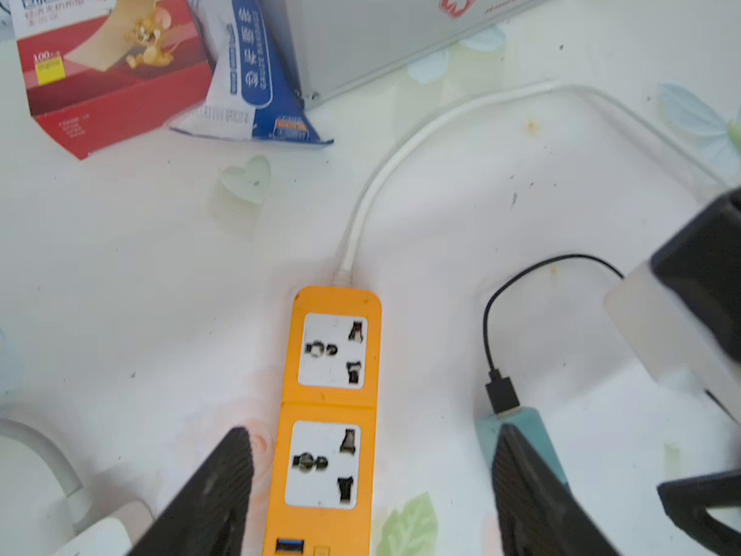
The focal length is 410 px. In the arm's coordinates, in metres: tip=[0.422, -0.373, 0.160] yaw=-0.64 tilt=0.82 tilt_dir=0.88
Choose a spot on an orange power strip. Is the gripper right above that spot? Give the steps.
Orange power strip: at (326, 438)
Going straight down, the gripper lands at: (364, 412)
Gap right in the picture: about -0.019 m
Gap up in the picture: about -0.010 m
Picture right, in the arm's axes = (cos(yaw), sin(yaw)) = (cos(-0.64), sin(-0.64)) = (0.802, -0.597)
Picture up, in the arm's axes = (-sin(yaw), cos(yaw)) = (0.597, 0.802)
Move = gap right * picture right + gap up * picture up = -0.019 * (0.802, -0.597) + (-0.010) * (0.597, 0.802) = (-0.021, 0.003) m
Target = tip + move = (0.422, -0.373) + (-0.021, 0.003) = (0.401, -0.370) m
Length of the move = sqrt((-0.021)^2 + 0.003^2) = 0.021 m
Lined up (within 0.02 m)? 0.021 >= 0.02, so no
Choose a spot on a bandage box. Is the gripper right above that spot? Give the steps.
Bandage box: at (115, 70)
Going straight down, the gripper lands at: (364, 412)
Gap right in the picture: about -0.151 m
Gap up in the picture: about 0.179 m
Picture right, in the arm's axes = (cos(yaw), sin(yaw)) = (cos(-0.64), sin(-0.64)) = (0.802, -0.597)
Picture up, in the arm's axes = (-sin(yaw), cos(yaw)) = (0.597, 0.802)
Move = gap right * picture right + gap up * picture up = -0.151 * (0.802, -0.597) + 0.179 * (0.597, 0.802) = (-0.014, 0.234) m
Target = tip + move = (0.422, -0.373) + (-0.014, 0.234) = (0.408, -0.139) m
Length of the move = sqrt((-0.014)^2 + 0.234^2) = 0.234 m
Lined up (within 0.02 m)? 0.234 >= 0.02, so no
